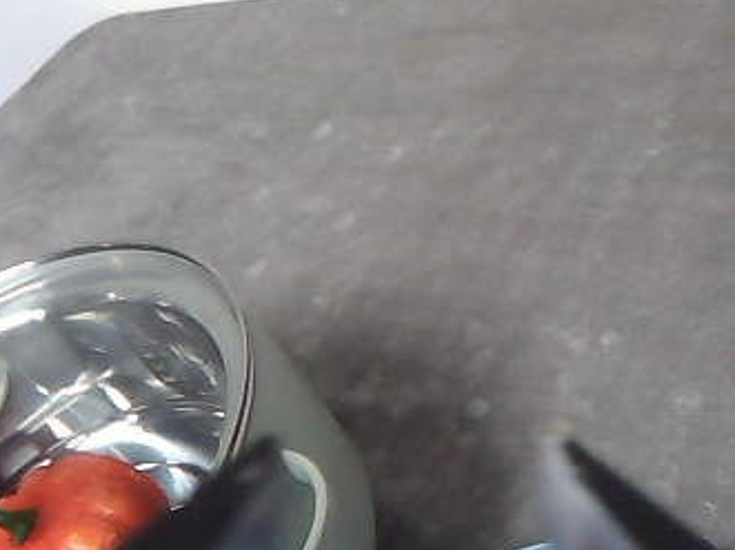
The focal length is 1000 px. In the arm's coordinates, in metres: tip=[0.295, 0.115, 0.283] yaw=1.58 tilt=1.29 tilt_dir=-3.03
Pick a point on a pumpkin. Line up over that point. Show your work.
Pumpkin: pixel (54, 531)
Where the gripper would land: below the image
Gap right in the image ≈ -0.202 m
Gap up in the image ≈ 0.154 m
Image right, in the arm's axes = (cos(yaw), sin(yaw)) = (cos(1.58), sin(1.58)) = (-0.009, 1.000)
Image up, in the arm's axes = (-sin(yaw), cos(yaw)) = (-1.000, -0.009)
Move = gap right × image right + gap up × image up = -0.202 × (-0.009, 1.000) + 0.154 × (-1.000, -0.009) = (-0.152, -0.203) m
Goal = tip + move = (0.295, 0.115) + (-0.152, -0.203) = (0.143, -0.088) m
Length of the move = √((-0.152)² + (-0.203)²) = 0.254 m
Lined up to begin with (within 0.02 m)? 0.254 ≥ 0.02, so no
